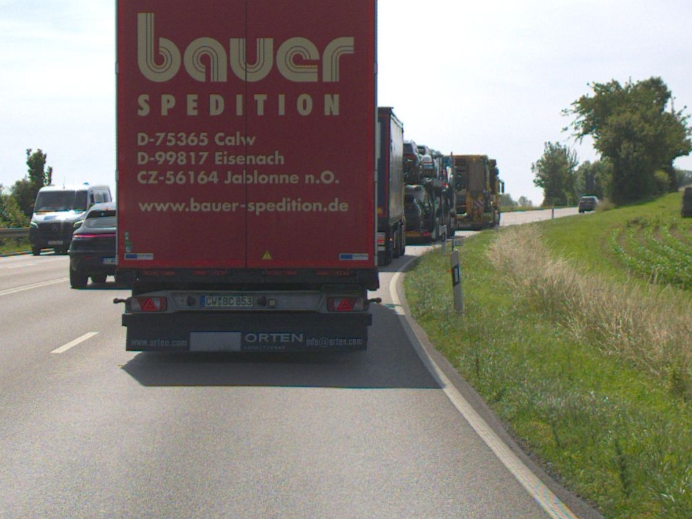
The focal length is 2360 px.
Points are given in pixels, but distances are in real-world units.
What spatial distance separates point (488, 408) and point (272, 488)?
18.1 ft

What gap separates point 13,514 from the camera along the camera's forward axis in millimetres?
11629

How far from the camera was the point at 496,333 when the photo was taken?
2682cm

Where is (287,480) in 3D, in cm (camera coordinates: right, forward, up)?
(-33, 1326, -123)

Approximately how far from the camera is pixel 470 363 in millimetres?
23166

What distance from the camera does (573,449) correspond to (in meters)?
15.2

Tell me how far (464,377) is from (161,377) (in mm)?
2719

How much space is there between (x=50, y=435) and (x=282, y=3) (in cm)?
770

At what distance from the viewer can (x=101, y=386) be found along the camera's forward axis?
19.9 metres

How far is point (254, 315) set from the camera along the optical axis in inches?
1001

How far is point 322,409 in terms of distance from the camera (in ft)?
58.8

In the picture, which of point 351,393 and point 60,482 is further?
point 351,393

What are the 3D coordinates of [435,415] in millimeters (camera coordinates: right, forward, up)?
(660, 17431, -1138)

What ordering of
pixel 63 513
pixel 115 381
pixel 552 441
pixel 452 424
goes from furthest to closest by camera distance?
1. pixel 115 381
2. pixel 452 424
3. pixel 552 441
4. pixel 63 513

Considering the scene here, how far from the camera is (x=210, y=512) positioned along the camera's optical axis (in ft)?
38.6

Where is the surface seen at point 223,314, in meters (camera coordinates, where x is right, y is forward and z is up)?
(-1.30, 25.05, -0.58)

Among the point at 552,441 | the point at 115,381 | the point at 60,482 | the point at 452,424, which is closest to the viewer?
the point at 60,482

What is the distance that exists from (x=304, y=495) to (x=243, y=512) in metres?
0.85

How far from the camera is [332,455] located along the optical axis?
14.6 meters

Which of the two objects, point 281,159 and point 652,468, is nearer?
point 652,468

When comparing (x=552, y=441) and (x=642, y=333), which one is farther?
(x=642, y=333)

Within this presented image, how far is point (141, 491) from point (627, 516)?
8.80ft

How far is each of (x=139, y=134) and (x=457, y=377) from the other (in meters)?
4.01
